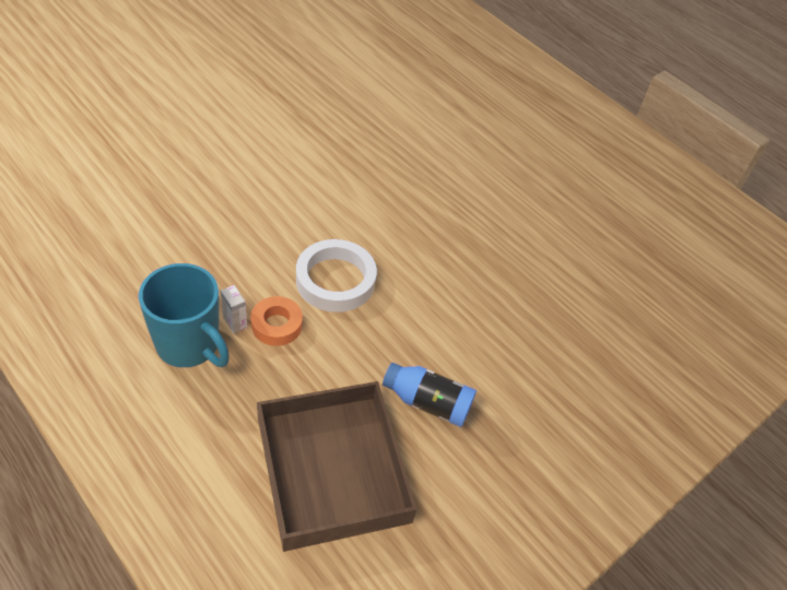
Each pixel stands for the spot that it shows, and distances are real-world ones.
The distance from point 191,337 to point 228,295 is 79 millimeters.
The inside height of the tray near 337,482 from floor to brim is 31 millimeters.
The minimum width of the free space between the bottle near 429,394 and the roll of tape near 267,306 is 124 millimeters.
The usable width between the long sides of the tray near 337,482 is 131 millimeters.
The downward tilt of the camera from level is 51 deg.
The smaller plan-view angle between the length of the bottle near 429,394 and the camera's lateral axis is 24 deg.
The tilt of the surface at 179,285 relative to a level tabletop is 87 deg.
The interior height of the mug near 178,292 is 91 millimeters.
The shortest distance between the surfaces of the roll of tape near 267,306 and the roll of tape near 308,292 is 22 millimeters.
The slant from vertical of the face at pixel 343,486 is 90 deg.
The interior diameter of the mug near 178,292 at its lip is 78 millimeters.
